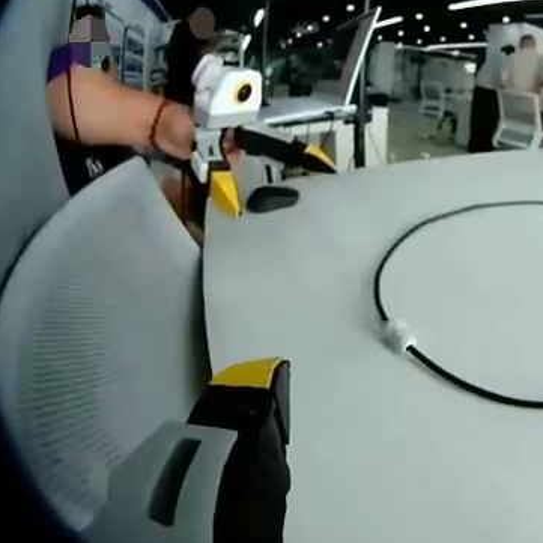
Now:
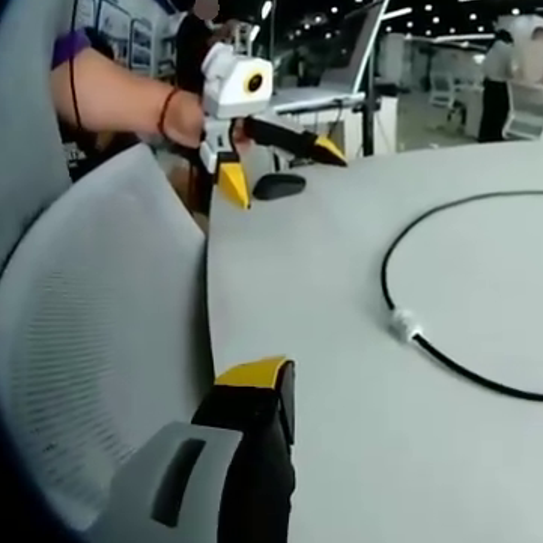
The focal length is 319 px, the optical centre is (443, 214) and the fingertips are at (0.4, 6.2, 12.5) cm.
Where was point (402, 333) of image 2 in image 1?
[396, 344]
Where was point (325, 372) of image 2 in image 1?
[322, 381]
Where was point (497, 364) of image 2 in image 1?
[488, 374]
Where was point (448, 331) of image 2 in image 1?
[442, 342]
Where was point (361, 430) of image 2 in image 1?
[358, 438]
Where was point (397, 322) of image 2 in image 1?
[391, 334]
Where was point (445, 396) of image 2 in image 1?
[440, 404]
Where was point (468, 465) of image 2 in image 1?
[463, 470]
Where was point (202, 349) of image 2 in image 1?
[201, 361]
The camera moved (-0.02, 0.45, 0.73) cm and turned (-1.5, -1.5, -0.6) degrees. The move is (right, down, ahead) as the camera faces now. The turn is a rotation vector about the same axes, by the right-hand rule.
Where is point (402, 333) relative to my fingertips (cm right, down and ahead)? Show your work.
In image 1: (396, 344)
Lens distortion: small
Without the rotation = (396, 344) rotated by (1.5, 1.5, 0.6) degrees = (404, 333)
Shift in x = 404 - 402 = 2 px, too small to triangulate
Depth: about 25.7 cm
Right of the camera: about -3.5 cm
Down from the camera: about 10.1 cm
Offset = (right, down, depth) - fingertips = (-3.5, 10.1, 25.7) - (0.4, 6.2, 12.5) = (-3.9, 3.9, 13.2) cm
Would closing now pinch that exact spot? no
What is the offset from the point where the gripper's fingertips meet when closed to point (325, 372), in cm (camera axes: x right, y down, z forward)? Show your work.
In image 1: (322, 381)
Lens distortion: too large to triangulate
Depth: about 21.2 cm
Right of the camera: about -9.1 cm
Down from the camera: about 12.2 cm
Offset = (right, down, depth) - fingertips = (-9.1, 12.2, 21.2) - (0.4, 6.2, 12.5) = (-9.5, 6.0, 8.7) cm
Would closing now pinch that exact spot? no
